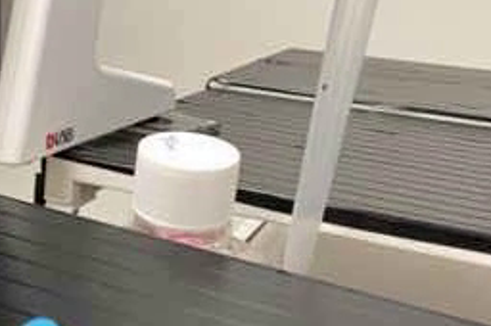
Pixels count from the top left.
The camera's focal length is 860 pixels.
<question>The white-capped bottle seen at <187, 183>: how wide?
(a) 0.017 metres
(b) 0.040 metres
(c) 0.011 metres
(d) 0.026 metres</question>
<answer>(b) 0.040 metres</answer>
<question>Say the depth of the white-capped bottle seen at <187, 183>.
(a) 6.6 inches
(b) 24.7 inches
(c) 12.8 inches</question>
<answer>(c) 12.8 inches</answer>
